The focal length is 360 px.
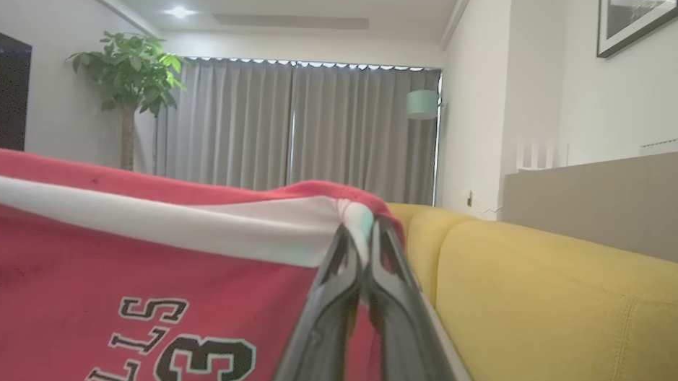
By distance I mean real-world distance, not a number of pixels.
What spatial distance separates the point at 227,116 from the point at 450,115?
7.712 feet

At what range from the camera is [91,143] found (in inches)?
119.64

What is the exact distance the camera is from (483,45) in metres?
2.19

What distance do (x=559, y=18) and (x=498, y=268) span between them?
60.45 inches

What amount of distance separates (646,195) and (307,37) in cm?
366.2

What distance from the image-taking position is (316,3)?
127.54 inches

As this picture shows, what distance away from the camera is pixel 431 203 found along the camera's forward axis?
146.01 inches

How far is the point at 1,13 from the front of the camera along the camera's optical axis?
2.25 meters

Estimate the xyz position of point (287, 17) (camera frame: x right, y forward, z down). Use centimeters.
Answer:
(-49.4, 352.5, -168.0)

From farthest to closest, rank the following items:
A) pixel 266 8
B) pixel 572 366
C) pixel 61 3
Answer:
pixel 266 8 > pixel 61 3 > pixel 572 366

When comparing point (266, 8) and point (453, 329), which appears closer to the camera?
point (453, 329)

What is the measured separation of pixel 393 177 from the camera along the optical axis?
377.8 centimetres

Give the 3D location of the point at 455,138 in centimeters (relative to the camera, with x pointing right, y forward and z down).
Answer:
(93.6, 282.1, -42.1)

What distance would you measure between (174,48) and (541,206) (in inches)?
159.32

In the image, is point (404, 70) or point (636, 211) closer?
point (636, 211)

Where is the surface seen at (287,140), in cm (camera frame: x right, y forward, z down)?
(-54.9, 389.8, -54.0)

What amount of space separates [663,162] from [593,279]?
40.6cm

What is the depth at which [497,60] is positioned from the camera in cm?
189.2

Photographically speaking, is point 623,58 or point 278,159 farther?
point 278,159

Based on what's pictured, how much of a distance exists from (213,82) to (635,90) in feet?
12.41

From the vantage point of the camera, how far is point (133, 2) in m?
3.44

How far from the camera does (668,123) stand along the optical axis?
3.328 feet

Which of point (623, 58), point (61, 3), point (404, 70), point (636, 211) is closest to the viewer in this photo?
point (636, 211)
